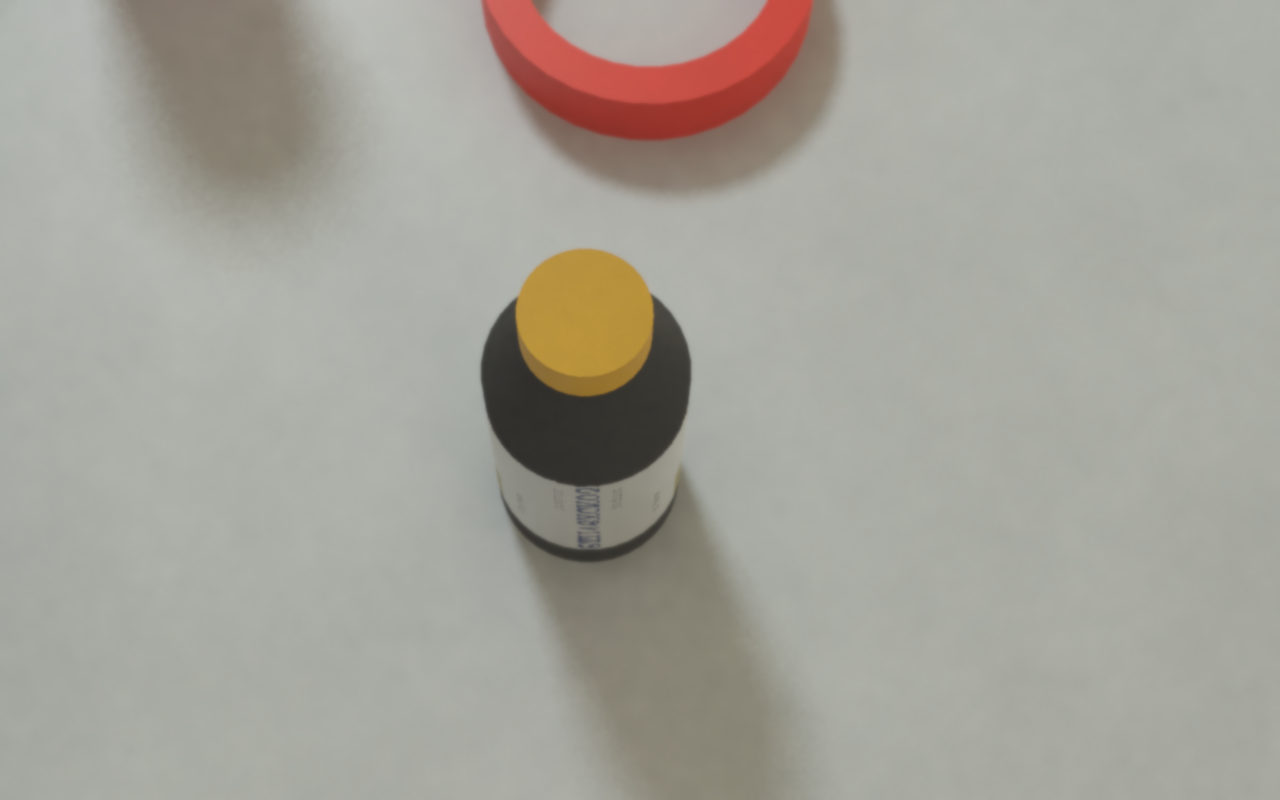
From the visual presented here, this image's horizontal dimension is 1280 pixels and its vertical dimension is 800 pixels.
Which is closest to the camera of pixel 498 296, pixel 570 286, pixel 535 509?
pixel 570 286

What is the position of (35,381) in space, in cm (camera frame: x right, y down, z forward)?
(-16.9, -0.5, 57.4)

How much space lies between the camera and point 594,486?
0.49 metres

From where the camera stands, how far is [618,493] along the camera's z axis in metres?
0.50

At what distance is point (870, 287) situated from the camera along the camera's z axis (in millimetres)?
587

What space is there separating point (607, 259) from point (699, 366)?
0.429 ft

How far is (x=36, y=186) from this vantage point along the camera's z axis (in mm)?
592

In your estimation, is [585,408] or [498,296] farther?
[498,296]

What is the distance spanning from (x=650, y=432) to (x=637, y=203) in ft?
0.45

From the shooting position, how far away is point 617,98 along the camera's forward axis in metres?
0.58

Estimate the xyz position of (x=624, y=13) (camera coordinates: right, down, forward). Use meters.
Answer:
(-0.005, -0.115, 0.613)

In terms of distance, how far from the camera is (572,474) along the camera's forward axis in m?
0.48

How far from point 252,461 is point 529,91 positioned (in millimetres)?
135

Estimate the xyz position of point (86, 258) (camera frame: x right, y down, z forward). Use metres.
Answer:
(-0.158, -0.040, 0.586)

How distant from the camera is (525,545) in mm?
561

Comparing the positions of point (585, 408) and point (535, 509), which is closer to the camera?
point (585, 408)

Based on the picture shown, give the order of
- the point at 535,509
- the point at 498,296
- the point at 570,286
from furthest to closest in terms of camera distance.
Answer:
the point at 498,296 → the point at 535,509 → the point at 570,286

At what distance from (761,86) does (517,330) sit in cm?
16.2

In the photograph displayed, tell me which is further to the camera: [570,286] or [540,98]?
[540,98]

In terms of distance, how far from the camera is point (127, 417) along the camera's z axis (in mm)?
571

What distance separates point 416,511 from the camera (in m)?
0.56

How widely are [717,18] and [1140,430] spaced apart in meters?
0.17

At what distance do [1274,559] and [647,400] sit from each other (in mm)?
202
